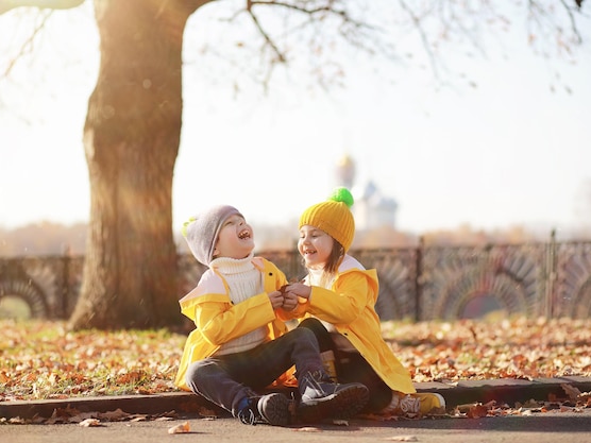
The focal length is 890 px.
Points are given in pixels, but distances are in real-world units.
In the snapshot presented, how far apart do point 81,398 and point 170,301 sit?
19.8ft

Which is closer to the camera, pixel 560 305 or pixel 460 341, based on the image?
pixel 460 341

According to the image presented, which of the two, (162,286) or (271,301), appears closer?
(271,301)

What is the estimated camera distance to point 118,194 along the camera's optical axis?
11.6 meters

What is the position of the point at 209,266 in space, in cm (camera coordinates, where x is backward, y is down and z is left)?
(-541, 27, 52)

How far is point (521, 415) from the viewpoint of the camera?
18.6 ft

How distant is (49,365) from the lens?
7.77 metres

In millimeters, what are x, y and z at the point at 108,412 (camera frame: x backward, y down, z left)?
(-5692, 1223, 1192)

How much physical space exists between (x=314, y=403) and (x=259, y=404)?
12.1 inches

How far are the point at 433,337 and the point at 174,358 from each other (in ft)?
14.9

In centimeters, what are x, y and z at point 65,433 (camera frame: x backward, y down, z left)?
(-506, 121, 131)

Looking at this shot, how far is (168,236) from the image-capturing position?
1182cm

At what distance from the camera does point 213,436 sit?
16.1ft

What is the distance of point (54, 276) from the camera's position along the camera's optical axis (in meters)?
18.4

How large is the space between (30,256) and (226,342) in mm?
14210

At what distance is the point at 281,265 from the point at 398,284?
2334mm

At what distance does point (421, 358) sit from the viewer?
29.0 ft

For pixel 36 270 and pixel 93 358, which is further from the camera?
pixel 36 270

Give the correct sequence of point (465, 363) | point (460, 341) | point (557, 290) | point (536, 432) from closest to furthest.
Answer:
point (536, 432) → point (465, 363) → point (460, 341) → point (557, 290)

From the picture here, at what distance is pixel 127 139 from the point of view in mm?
11422

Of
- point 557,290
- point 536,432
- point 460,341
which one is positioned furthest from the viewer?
point 557,290

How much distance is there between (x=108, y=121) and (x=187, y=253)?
6786mm

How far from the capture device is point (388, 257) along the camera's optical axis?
57.0ft
